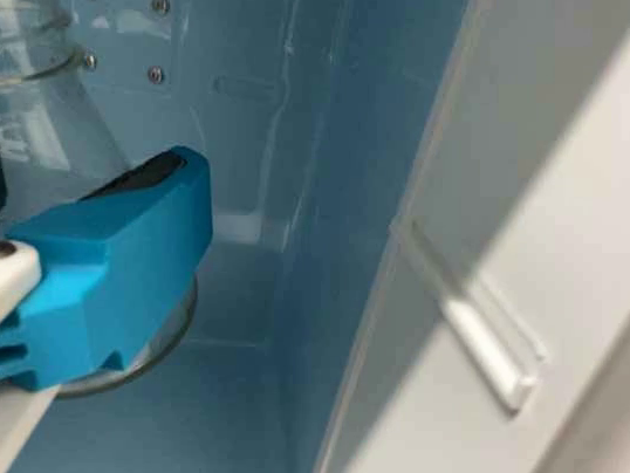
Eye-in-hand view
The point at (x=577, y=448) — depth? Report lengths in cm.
From the lens, the point at (x=577, y=448) is about 9.5 cm away.
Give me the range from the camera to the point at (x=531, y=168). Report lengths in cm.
The camera is separated from the point at (x=531, y=168) by 10.8 cm.
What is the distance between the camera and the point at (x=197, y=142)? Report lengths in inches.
The distance from the camera to the point at (x=197, y=142) is 10.6 in.
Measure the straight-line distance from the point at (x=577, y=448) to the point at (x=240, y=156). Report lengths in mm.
In the real scene, the point at (x=577, y=448) and the point at (x=240, y=156) are separated by 218 mm, point to point.
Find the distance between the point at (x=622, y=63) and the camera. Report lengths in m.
The camera is separated from the point at (x=622, y=63) by 0.089 m.
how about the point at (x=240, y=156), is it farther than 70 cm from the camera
No.
